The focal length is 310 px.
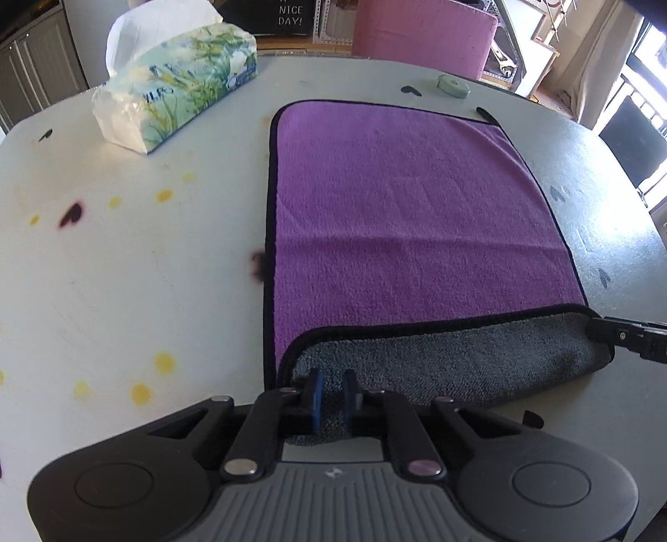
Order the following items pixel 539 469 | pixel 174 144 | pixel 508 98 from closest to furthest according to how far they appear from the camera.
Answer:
pixel 539 469, pixel 174 144, pixel 508 98

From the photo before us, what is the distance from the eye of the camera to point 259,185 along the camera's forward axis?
0.233m

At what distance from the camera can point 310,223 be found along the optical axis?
0.219 m

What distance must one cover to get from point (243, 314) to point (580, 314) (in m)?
0.276

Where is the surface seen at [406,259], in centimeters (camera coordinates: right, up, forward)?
(5.3, 3.1, 21.8)

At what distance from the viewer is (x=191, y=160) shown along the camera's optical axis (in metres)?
0.237

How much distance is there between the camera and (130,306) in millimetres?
183

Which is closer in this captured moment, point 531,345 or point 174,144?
point 531,345

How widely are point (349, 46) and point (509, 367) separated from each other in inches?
74.95

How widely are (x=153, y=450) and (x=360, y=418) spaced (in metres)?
0.063

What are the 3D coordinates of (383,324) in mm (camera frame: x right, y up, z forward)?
(33, -14, 197)

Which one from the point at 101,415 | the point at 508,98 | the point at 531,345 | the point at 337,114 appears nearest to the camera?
the point at 101,415

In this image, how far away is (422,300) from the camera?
8.14 inches

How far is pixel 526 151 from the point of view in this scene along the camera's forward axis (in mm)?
317

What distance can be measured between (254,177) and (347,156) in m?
0.082

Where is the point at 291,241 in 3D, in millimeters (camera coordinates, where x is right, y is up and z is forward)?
(-28, 42, 211)

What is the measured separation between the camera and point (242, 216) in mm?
220

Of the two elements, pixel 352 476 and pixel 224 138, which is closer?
pixel 352 476

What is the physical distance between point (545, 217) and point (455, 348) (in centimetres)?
20.6

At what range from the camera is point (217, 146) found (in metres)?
0.246

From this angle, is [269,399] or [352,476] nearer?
[352,476]

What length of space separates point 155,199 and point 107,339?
0.120 metres

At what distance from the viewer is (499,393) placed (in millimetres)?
172
